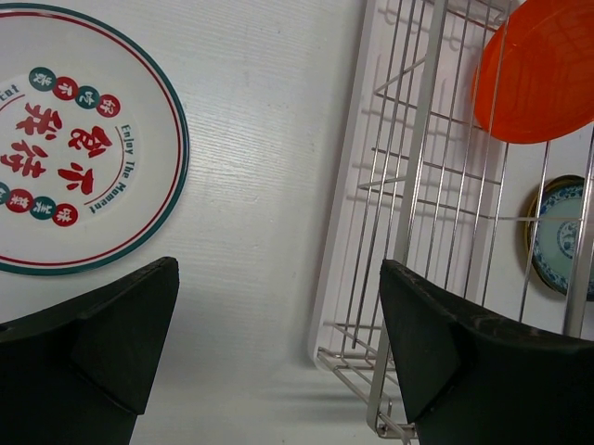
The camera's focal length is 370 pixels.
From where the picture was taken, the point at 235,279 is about 35 cm away.
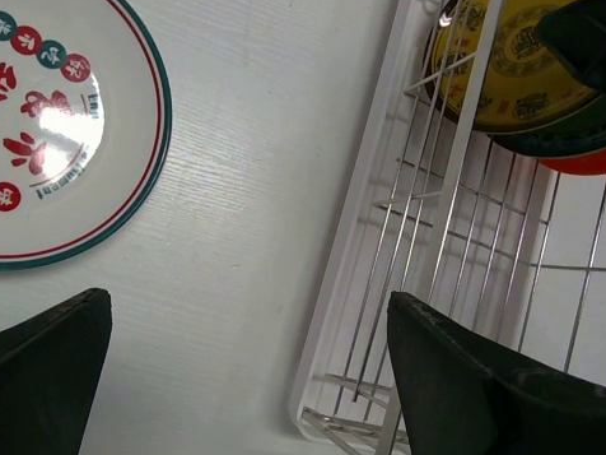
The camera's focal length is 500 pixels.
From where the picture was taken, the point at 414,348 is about 12 cm away.
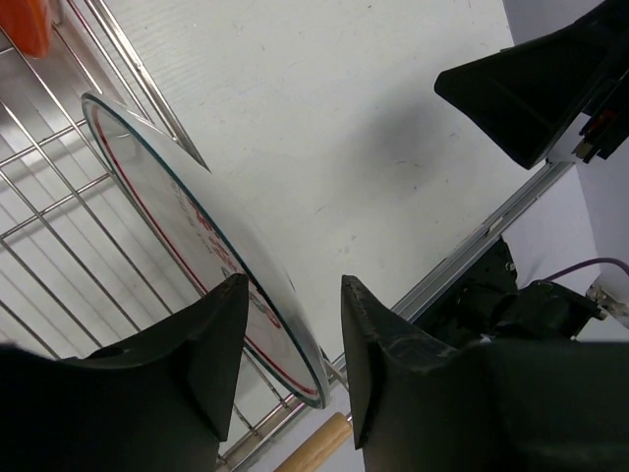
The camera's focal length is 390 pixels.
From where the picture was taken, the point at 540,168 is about 56 cm away.
